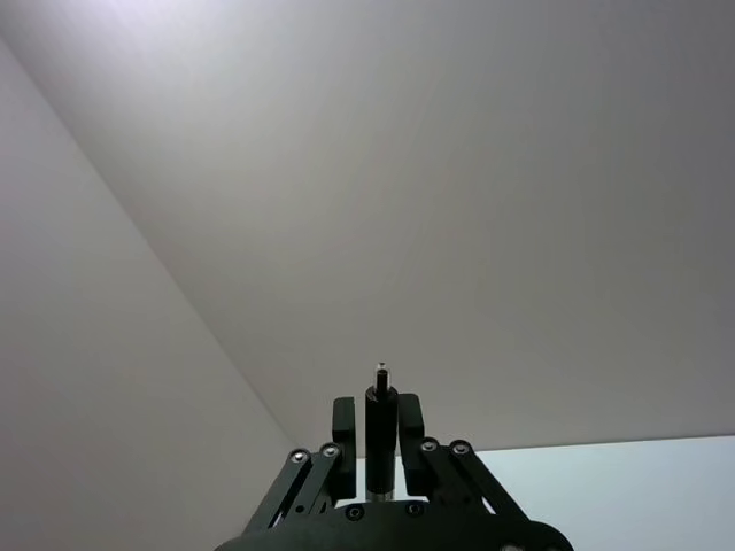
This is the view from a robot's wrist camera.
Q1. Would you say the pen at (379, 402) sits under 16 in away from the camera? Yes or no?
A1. yes

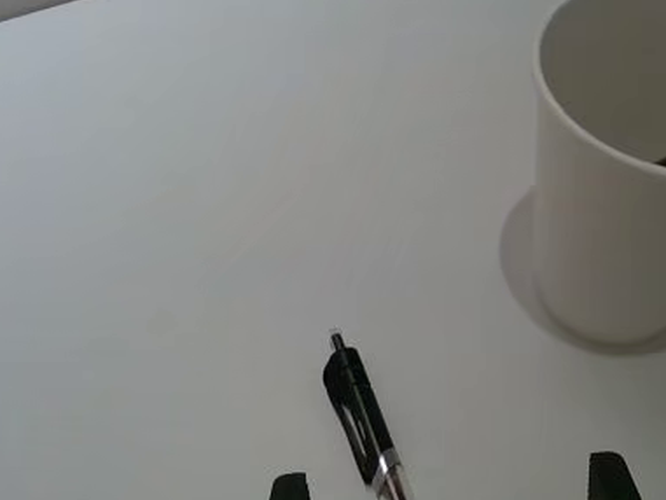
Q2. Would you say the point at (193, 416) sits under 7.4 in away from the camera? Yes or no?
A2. no

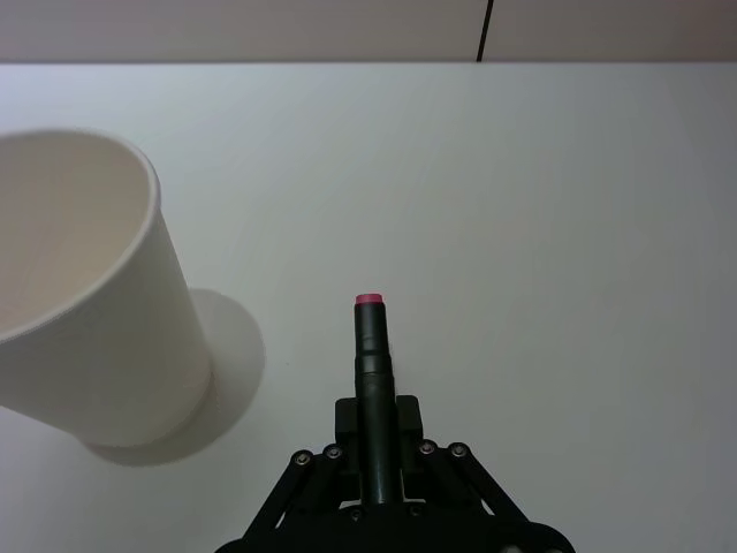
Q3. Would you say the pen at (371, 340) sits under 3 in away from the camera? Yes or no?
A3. no

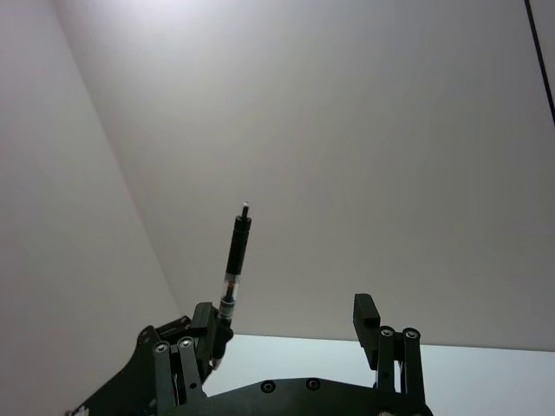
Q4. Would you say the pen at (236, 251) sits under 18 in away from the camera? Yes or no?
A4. yes

